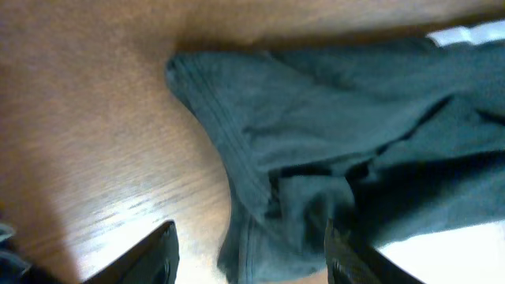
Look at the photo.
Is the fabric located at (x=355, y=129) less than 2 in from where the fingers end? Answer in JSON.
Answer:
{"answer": false}
